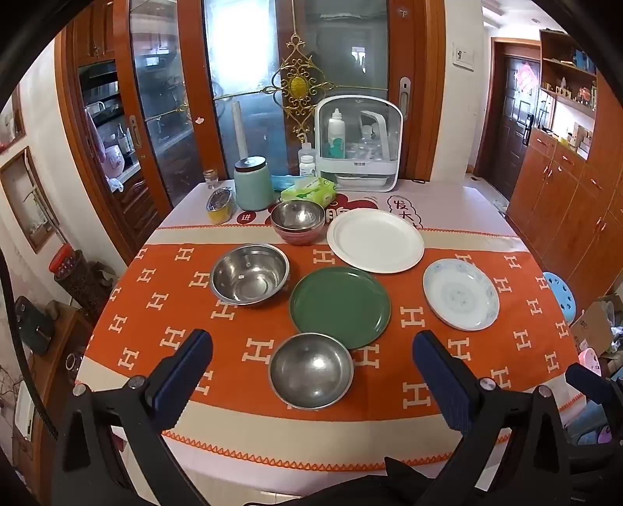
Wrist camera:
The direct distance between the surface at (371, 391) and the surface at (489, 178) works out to 354.4 cm.
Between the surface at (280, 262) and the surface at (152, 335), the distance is 30.0 cm.
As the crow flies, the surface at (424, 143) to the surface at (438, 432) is 83.8 cm.
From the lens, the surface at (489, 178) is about 249.5 cm away.
